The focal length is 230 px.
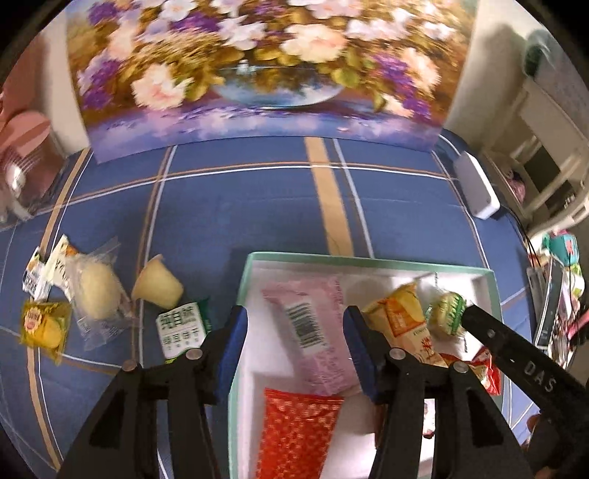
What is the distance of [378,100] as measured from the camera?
0.249m

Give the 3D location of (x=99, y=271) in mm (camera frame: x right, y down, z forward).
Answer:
(-178, 17, 151)

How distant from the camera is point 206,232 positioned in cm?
21.8

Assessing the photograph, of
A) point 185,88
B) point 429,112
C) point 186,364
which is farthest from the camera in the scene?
point 429,112

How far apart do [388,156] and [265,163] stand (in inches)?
7.32

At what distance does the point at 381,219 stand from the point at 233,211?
6.55 inches

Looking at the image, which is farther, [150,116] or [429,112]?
[429,112]

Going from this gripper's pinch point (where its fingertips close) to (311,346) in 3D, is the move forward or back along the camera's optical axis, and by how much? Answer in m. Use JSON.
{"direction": "forward", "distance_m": 0.019}

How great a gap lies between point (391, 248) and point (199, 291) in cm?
20.1

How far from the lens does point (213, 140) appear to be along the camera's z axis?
0.280m

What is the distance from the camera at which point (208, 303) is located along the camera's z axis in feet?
0.617

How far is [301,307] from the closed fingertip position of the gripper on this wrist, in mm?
31

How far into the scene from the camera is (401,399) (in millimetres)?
51

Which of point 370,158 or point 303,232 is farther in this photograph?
point 370,158

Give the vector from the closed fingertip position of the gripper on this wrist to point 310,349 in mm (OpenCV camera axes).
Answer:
(13, 33, 19)

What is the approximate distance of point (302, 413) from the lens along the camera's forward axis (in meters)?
0.138

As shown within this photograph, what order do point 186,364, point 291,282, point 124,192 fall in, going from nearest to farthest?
1. point 186,364
2. point 291,282
3. point 124,192

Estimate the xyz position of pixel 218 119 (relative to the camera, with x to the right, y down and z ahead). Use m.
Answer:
(-0.101, -0.180, 0.254)

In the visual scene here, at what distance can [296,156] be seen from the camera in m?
0.276

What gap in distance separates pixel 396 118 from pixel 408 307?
280mm

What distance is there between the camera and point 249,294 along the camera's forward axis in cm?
18.5

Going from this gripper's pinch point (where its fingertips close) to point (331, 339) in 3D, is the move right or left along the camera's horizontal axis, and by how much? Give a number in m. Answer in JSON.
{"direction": "right", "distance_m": 0.027}

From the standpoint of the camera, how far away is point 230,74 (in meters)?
0.205

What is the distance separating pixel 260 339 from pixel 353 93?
0.315m

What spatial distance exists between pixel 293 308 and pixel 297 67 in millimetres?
273

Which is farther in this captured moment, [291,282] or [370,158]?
[370,158]

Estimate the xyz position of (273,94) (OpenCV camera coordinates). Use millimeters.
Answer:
(-26, -203, 237)
